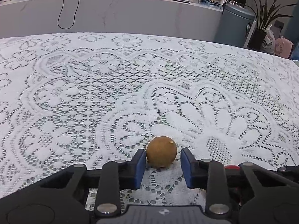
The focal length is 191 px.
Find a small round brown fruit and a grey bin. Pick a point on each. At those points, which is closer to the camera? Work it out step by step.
Small round brown fruit: pixel (161, 153), depth ≈ 15.7 cm
Grey bin: pixel (235, 24), depth ≈ 125.7 cm
Compare the depths: 15.7 < 125.7
Answer: small round brown fruit
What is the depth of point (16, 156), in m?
0.138
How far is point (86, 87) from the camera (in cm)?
23.1
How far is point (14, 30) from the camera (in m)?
1.051
